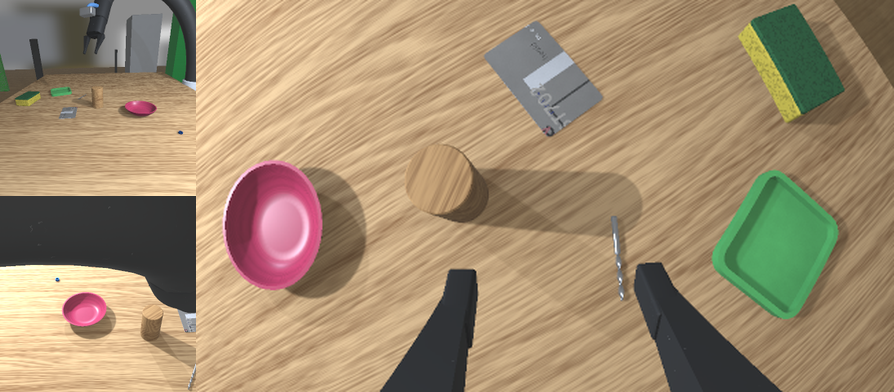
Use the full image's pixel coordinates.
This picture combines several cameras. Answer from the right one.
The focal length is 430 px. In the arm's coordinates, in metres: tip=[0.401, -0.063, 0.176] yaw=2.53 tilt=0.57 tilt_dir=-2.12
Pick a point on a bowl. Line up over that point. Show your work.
Bowl: at (272, 224)
Going straight down, the gripper lands at: (546, 261)
Error right in the picture ≈ -0.223 m
Error up in the picture ≈ 0.026 m
Picture right, in the arm's axes = (cos(yaw), sin(yaw)) = (cos(2.53), sin(2.53)) = (-0.819, 0.574)
Picture up, in the arm's axes = (-sin(yaw), cos(yaw)) = (-0.574, -0.819)
Move = error right × picture right + error up × picture up = -0.223 × (-0.819, 0.574) + 0.026 × (-0.574, -0.819) = (0.168, -0.149) m
New position = tip + move = (0.401, -0.063) + (0.168, -0.149) = (0.569, -0.212) m
Distance to move = √(0.168² + (-0.149)²) = 0.225 m
Lined up to begin with (within 0.02 m)? 0.225 ≥ 0.02, so no
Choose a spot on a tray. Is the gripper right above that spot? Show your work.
Tray: at (776, 245)
Going straight down, the gripper lands at: (546, 261)
Error right in the picture ≈ 0.181 m
Error up in the picture ≈ -0.001 m
Picture right, in the arm's axes = (cos(yaw), sin(yaw)) = (cos(2.53), sin(2.53)) = (-0.819, 0.574)
Picture up, in the arm's axes = (-sin(yaw), cos(yaw)) = (-0.574, -0.819)
Move = error right × picture right + error up × picture up = 0.181 × (-0.819, 0.574) + (-0.001) × (-0.574, -0.819) = (-0.148, 0.105) m
New position = tip + move = (0.401, -0.063) + (-0.148, 0.105) = (0.253, 0.042) m
Distance to move = √((-0.148)² + 0.105²) = 0.181 m
Lined up (within 0.02 m)? 0.181 ≥ 0.02, so no
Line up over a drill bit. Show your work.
Drill bit: at (617, 252)
Going straight down, the gripper lands at: (546, 261)
Error right in the picture ≈ 0.050 m
Error up in the picture ≈ 0.005 m
Picture right, in the arm's axes = (cos(yaw), sin(yaw)) = (cos(2.53), sin(2.53)) = (-0.819, 0.574)
Picture up, in the arm's axes = (-sin(yaw), cos(yaw)) = (-0.574, -0.819)
Move = error right × picture right + error up × picture up = 0.050 × (-0.819, 0.574) + 0.005 × (-0.574, -0.819) = (-0.044, 0.025) m
New position = tip + move = (0.401, -0.063) + (-0.044, 0.025) = (0.357, -0.038) m
Distance to move = √((-0.044)² + 0.025²) = 0.051 m
Lined up to begin with (within 0.02 m)? 0.051 ≥ 0.02, so no
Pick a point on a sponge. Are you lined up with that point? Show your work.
Sponge: at (790, 62)
Going straight down, the gripper lands at: (546, 261)
Error right in the picture ≈ 0.201 m
Error up in the picture ≈ 0.141 m
Picture right, in the arm's axes = (cos(yaw), sin(yaw)) = (cos(2.53), sin(2.53)) = (-0.819, 0.574)
Picture up, in the arm's axes = (-sin(yaw), cos(yaw)) = (-0.574, -0.819)
Move = error right × picture right + error up × picture up = 0.201 × (-0.819, 0.574) + 0.141 × (-0.574, -0.819) = (-0.246, 0.000) m
New position = tip + move = (0.401, -0.063) + (-0.246, 0.000) = (0.155, -0.063) m
Distance to move = √((-0.246)² + 0.000²) = 0.246 m
Lined up (within 0.02 m)? 0.246 ≥ 0.02, so no
